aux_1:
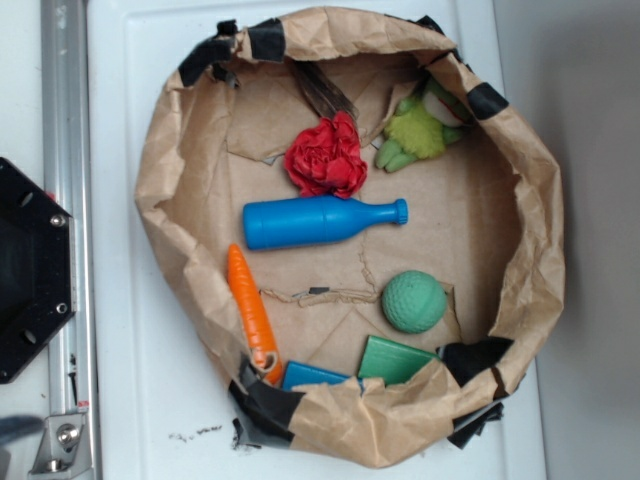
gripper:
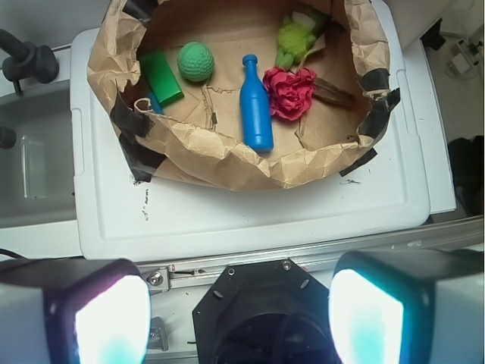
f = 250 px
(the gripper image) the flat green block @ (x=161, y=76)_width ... 3cm
